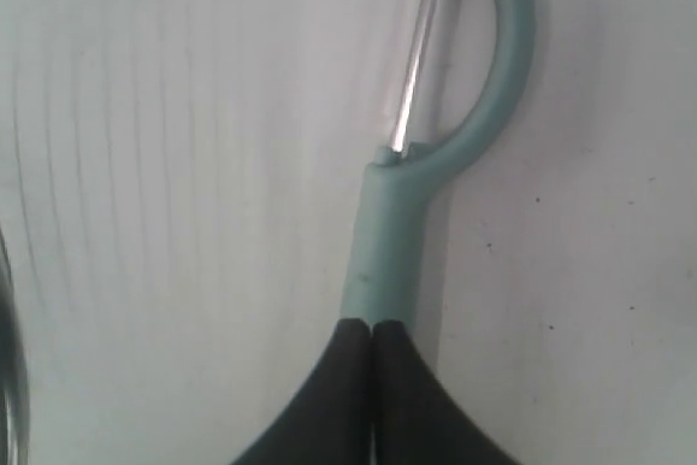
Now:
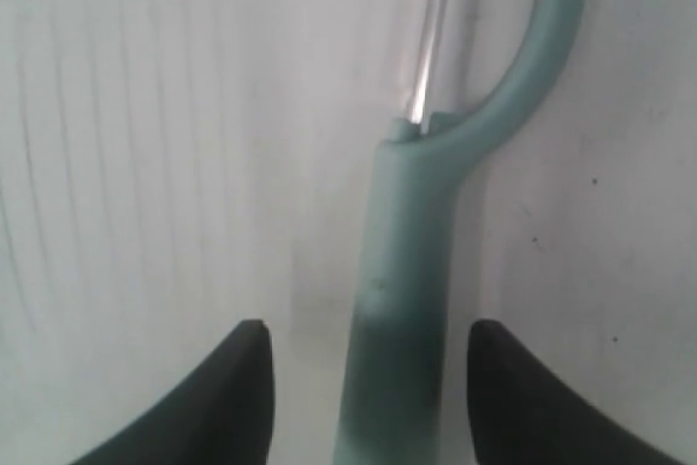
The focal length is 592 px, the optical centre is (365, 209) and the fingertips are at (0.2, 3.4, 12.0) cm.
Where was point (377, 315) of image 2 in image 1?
[361, 302]
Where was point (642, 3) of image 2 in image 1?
[580, 58]
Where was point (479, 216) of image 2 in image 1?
[446, 225]
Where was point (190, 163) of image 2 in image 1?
[212, 176]
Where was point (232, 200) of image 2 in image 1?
[245, 208]
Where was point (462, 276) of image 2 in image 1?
[430, 272]
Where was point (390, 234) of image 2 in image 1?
[373, 239]
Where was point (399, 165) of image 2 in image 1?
[382, 184]
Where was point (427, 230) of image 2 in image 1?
[403, 236]
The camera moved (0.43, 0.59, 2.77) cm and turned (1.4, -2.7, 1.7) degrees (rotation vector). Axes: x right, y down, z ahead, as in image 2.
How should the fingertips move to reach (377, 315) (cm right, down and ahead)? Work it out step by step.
Match in image 1: (361, 302)
Lens distortion: small
Corrected for the turn = (361, 302) rotated by (-1.4, 2.7, -1.7) degrees = (392, 317)
Parallax in x = 392 - 377 = 15 px
Pixels from centre = 392 - 365 = 27 px
Depth = (focal length · move right - pixels from centre · move ahead) / parallax = (592 · 0.43 - 27 · 2.77) / 15 = (254.56 - 74.79) / 15 = 179.77 / 15 = 12.0 cm
Right of the camera = (x - centre x) · depth / focal length = (377 - 365) · 12.0 / 592 = 0.2 cm
Down from the camera = (y - centre y) · depth / focal length = (315 - 209) · 12.0 / 592 = 2.1 cm
Offset = (right, down, depth) - fingertips = (0.2, 2.1, 12.0) - (0.2, 3.4, 12.0) = (0.0, -1.3, 0.0) cm
Is that point where the fingertips would close? maybe
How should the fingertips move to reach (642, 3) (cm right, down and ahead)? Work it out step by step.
Match in image 1: (580, 58)
Lens distortion: small
Corrected for the turn = (580, 58) rotated by (-1.4, 2.7, -1.7) degrees = (606, 64)
Parallax in y = 64 - 3 = 61 px
Pixels from centre = 64 - 209 = -145 px
Depth = (focal length · move down - pixels from centre · move ahead) / parallax = (592 · 0.59 - (-145) · 2.77) / 61 = (349.28 - (-401.65)) / 61 = 750.93 / 61 = 12.3 cm
Right of the camera = (x - centre x) · depth / focal length = (642 - 365) · 12.3 / 592 = 5.8 cm
Down from the camera = (y - centre y) · depth / focal length = (3 - 209) · 12.3 / 592 = -4.3 cm
Offset = (right, down, depth) - fingertips = (5.8, -4.3, 12.3) - (0.2, 3.4, 12.0) = (5.6, -7.7, 0.3) cm
Is that point where the fingertips would close? no
